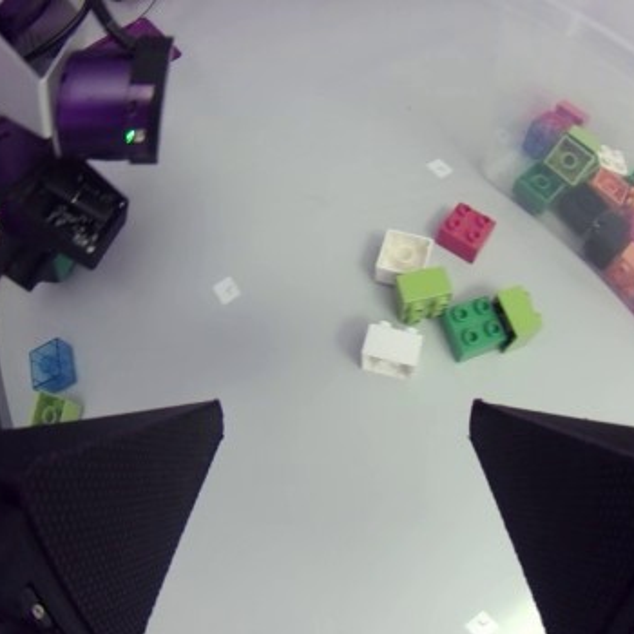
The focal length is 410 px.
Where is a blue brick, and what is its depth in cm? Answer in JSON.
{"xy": [55, 363], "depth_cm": 24.1}
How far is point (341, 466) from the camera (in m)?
0.23
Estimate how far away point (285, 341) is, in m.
0.27
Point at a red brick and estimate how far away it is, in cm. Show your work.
Pixel: (468, 229)
Opposite edges: (444, 220), (485, 243)
Span in pixels = sqrt((485 - 444)**2 + (243 - 220)**2) = 47 px
Actual span ~ 3.3 cm
Depth = focal length * actual span / span in pixels = 410 * 3.3 / 47 = 28.8 cm
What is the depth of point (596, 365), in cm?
25.2
